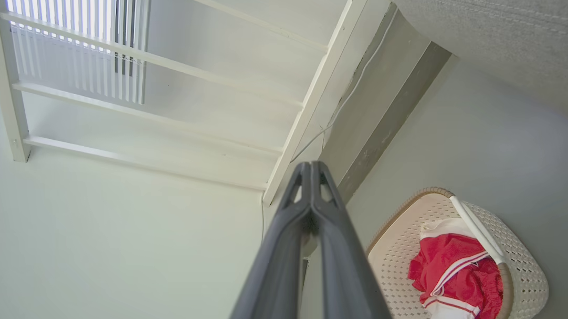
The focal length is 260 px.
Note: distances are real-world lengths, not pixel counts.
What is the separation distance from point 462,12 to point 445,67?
0.461 metres

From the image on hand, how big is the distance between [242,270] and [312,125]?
644 millimetres

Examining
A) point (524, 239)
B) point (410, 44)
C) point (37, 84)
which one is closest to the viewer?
point (524, 239)

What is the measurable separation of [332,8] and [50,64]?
3.087ft

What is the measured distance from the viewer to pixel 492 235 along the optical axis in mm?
330

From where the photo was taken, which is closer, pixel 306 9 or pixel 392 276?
pixel 392 276

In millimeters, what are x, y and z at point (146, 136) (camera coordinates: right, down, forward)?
(-497, -83, 964)

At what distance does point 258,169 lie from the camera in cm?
108.5

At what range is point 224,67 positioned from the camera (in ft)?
3.215

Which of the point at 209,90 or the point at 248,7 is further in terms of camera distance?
the point at 209,90

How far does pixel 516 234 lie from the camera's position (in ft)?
1.243

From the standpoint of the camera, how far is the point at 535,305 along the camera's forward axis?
291 millimetres

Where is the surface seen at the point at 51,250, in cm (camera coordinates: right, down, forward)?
(-73.4, 28.8, 84.6)

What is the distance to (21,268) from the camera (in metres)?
0.814

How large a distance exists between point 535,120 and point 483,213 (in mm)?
184

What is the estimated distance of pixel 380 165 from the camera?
77.2 cm

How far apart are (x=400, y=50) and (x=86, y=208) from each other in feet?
3.649

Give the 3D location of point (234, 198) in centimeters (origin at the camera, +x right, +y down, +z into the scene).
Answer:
(-19.3, 15.4, 104.7)

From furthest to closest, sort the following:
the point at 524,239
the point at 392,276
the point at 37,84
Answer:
the point at 37,84, the point at 392,276, the point at 524,239

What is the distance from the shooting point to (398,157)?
0.702m

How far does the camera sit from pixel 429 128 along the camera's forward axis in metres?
0.612

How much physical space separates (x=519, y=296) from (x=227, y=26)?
995 millimetres

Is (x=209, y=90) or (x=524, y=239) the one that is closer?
(x=524, y=239)
